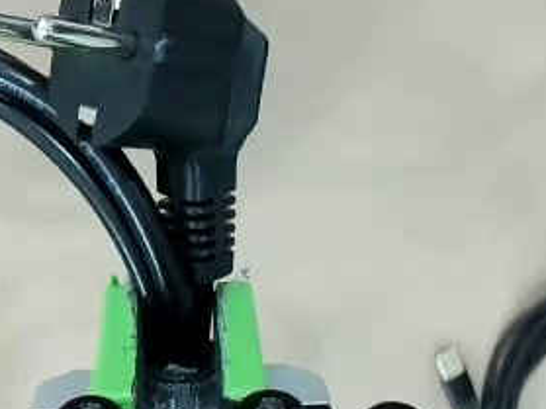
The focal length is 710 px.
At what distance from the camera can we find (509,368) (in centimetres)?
34.0

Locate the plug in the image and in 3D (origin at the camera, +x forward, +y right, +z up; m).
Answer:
(147, 57), at (0.123, -0.022, 0.026)

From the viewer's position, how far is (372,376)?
34.3 centimetres

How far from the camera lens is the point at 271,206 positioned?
0.323m

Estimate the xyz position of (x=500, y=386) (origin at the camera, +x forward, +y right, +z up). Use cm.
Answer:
(34.3, 11.7, -9.3)

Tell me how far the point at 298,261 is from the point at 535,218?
0.120 metres

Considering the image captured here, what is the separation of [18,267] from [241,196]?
0.110 metres

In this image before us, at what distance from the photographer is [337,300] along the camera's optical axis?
33.4 cm

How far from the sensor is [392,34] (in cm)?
31.4

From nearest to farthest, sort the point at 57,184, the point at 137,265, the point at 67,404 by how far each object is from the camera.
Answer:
the point at 67,404
the point at 137,265
the point at 57,184

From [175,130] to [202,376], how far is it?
0.053 metres

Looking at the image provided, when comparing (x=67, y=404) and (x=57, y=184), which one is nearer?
(x=67, y=404)

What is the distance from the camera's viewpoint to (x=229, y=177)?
0.140 metres

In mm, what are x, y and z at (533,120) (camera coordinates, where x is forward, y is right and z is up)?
(328, 127, 39)

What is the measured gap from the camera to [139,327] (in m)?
0.137

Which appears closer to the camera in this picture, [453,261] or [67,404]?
[67,404]

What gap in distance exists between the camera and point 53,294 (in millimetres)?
322

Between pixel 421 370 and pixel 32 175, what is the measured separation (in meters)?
0.212
